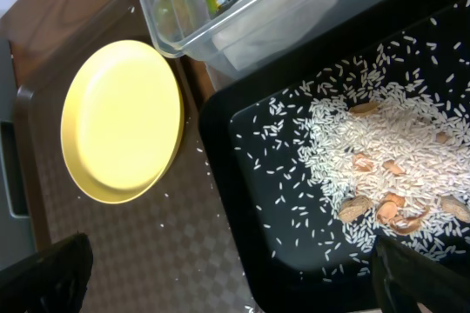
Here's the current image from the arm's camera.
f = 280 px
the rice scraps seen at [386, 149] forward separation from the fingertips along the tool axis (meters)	0.122
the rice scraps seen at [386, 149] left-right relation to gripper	right
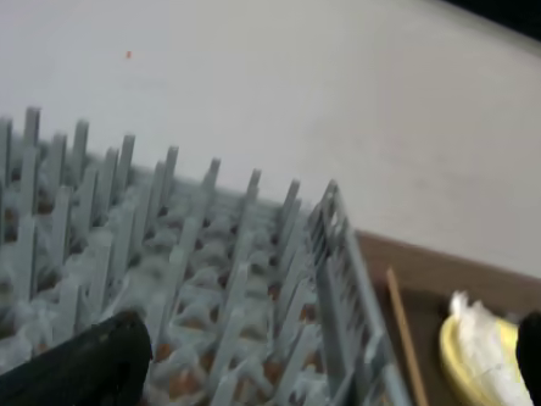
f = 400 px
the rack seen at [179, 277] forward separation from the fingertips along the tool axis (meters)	0.243
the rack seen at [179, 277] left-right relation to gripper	left
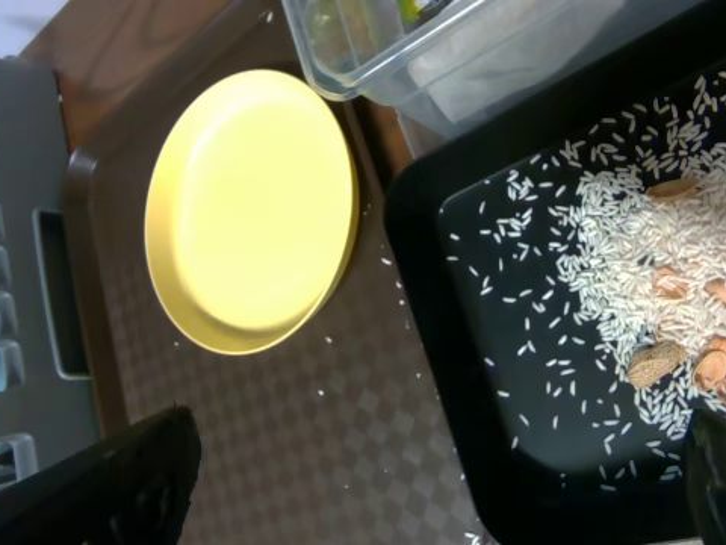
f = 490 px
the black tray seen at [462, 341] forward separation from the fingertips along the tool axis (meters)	0.146
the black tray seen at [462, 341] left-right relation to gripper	right
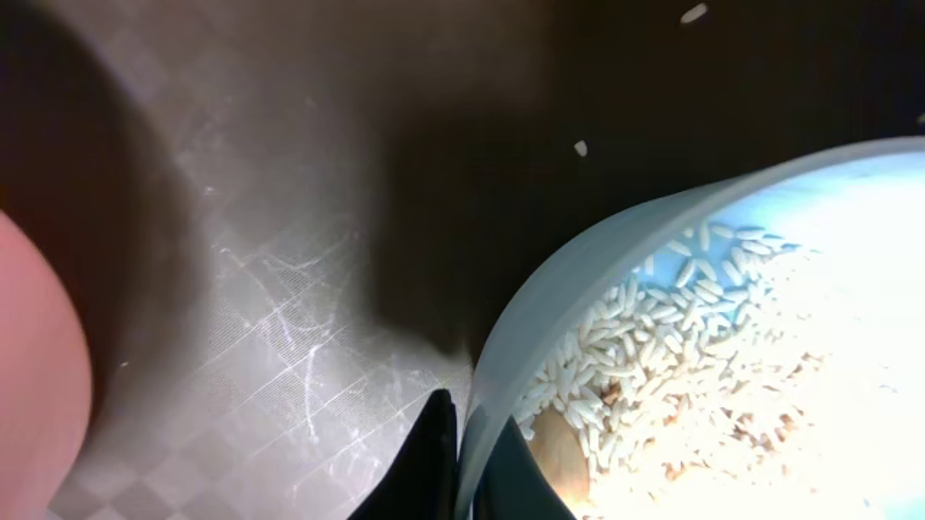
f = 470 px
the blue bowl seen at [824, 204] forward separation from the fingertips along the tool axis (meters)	0.013
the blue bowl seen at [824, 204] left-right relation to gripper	right
